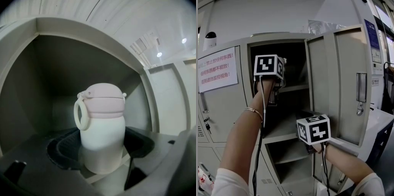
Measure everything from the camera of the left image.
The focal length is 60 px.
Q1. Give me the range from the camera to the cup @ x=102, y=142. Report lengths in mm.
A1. 55 millimetres.

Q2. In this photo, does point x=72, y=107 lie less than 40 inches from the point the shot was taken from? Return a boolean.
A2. True

